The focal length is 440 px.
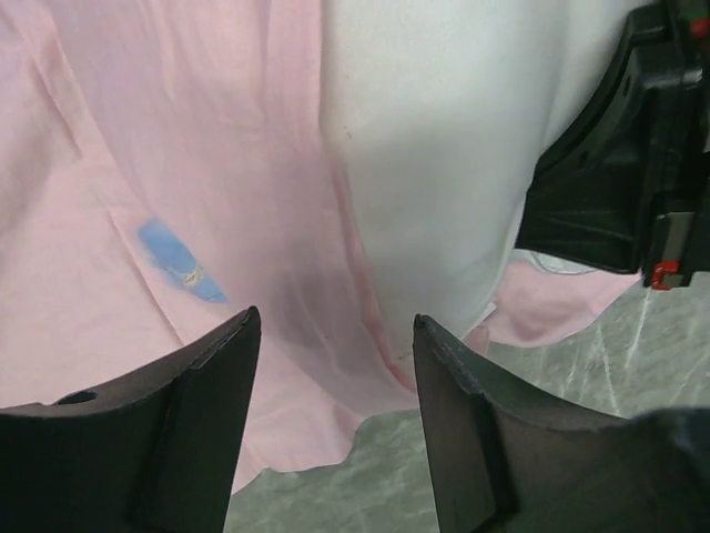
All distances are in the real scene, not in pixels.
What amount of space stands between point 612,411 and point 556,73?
0.31m

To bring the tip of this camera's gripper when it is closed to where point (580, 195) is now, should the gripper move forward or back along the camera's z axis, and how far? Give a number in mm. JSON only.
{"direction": "forward", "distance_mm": 40}

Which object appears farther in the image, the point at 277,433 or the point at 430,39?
the point at 277,433

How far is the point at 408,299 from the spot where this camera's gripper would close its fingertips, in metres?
0.03

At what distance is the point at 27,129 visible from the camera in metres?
0.23

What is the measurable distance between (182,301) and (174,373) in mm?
192

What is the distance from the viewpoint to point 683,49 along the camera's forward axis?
0.14m

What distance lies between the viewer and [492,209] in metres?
0.16

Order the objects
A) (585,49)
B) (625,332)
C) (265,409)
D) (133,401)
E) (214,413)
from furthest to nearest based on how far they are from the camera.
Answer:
(625,332), (265,409), (585,49), (214,413), (133,401)

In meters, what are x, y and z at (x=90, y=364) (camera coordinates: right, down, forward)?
(-0.161, 0.058, 0.263)

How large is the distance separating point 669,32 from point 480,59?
0.07 metres

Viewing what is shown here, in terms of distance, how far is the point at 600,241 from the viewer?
203mm

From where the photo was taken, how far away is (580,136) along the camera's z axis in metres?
0.18

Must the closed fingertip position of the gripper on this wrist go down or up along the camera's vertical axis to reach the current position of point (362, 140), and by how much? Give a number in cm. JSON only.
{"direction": "up", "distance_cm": 5.7}

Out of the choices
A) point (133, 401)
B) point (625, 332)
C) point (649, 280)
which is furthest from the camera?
point (625, 332)

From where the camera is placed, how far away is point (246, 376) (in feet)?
0.43

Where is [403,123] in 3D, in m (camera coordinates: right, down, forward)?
(0.015, -0.044, 0.133)

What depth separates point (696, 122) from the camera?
14.2 cm

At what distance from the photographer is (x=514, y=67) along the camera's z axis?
13.7cm

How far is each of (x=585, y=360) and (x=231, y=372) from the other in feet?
1.04

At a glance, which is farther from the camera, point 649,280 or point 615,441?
point 649,280

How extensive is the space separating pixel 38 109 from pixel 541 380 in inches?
14.81

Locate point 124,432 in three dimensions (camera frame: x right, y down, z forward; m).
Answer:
(-0.033, 0.024, 0.063)

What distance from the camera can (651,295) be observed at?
0.34 m

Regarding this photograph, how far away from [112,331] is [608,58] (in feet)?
0.94

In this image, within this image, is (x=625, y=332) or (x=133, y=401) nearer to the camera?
(x=133, y=401)

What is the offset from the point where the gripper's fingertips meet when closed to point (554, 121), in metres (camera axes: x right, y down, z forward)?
(0.087, -0.077, 0.024)
